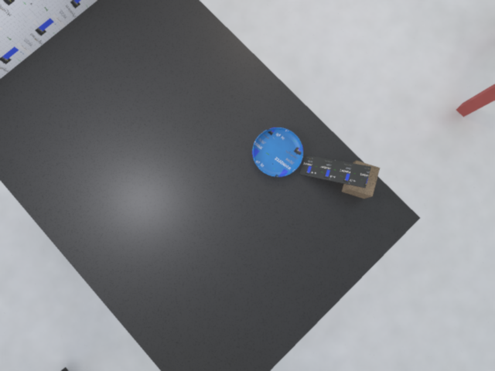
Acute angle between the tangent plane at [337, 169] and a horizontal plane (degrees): 26
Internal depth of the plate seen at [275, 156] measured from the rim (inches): 0.8
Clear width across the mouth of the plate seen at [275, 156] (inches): 6.7
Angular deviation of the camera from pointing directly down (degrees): 8
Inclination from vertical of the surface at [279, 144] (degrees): 90
